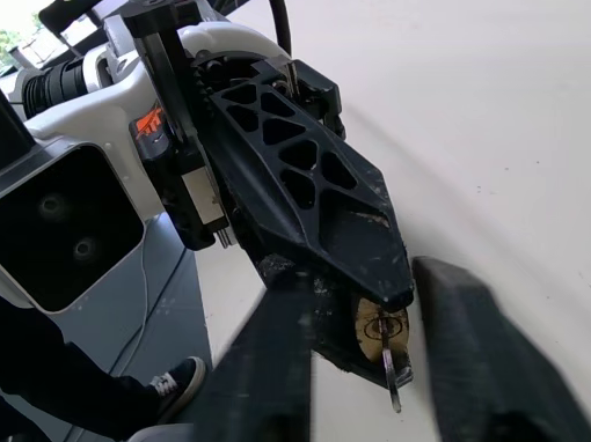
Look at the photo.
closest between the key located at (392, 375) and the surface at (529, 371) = surface at (529, 371)
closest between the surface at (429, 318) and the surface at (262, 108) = surface at (429, 318)
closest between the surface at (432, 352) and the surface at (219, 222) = surface at (432, 352)
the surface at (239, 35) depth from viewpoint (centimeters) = 13.6
